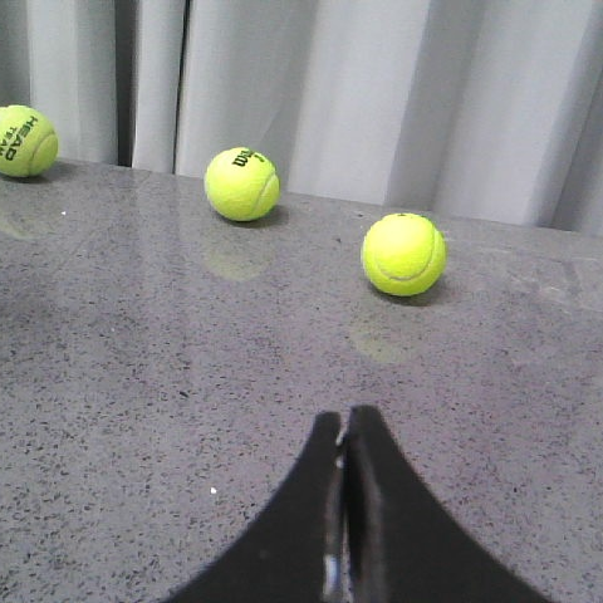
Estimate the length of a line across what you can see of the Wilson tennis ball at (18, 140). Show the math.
Physical size ~ 6.4 cm
Opposite edges: (18, 106), (18, 176)
Apparent size = 176 - 106 = 70 px
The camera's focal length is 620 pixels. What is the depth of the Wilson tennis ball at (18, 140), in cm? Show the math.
Depth = focal length * physical size / apparent size = 620 * 6.4 / 70 = 56.7 cm
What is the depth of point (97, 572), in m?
0.254
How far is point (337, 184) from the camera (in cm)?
68.7
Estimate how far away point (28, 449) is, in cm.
30.5
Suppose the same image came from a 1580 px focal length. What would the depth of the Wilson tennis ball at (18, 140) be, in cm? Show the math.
Depth = focal length * physical size / apparent size = 1580 * 6.4 / 70 = 144.5 cm
